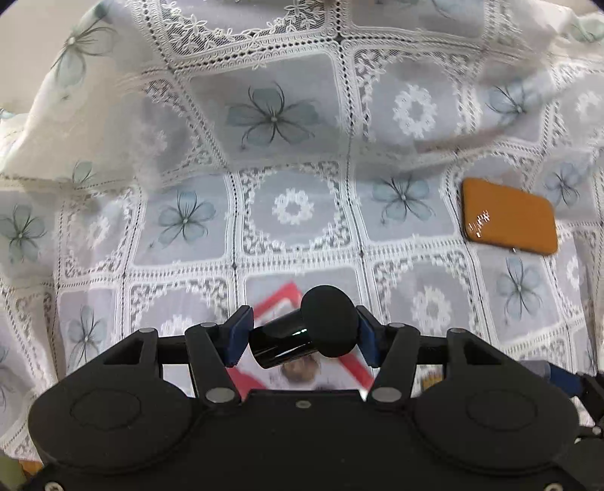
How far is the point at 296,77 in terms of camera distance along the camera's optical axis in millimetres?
177

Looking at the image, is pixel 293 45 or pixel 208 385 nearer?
pixel 208 385

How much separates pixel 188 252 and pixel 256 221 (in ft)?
0.260

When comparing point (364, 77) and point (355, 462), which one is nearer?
point (355, 462)

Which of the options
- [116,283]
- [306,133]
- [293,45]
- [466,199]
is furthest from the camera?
[466,199]

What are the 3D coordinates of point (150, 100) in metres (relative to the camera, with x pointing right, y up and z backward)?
(-0.124, 0.117, -0.180)

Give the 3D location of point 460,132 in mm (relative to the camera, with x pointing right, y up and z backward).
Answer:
(150, 108, -223)

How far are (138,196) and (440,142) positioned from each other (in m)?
0.346

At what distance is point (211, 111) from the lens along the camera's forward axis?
0.654 feet

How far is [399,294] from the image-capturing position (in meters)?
0.260

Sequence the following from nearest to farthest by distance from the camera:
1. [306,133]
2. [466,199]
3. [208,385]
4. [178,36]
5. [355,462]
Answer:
[355,462] < [208,385] < [178,36] < [306,133] < [466,199]

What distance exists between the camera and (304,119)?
8.27 inches

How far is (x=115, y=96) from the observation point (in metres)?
0.164

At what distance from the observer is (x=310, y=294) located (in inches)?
5.13

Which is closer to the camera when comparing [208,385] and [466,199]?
[208,385]

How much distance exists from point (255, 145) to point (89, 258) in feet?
0.791

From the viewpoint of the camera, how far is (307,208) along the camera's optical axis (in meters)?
0.300

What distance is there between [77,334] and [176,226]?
0.586 ft

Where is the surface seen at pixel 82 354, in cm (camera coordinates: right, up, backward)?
(-24.3, -12.0, -22.1)

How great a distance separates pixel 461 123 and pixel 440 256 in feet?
0.454

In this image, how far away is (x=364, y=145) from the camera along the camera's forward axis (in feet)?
0.775

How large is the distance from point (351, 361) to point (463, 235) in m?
0.200

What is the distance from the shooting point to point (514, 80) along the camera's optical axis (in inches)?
7.10
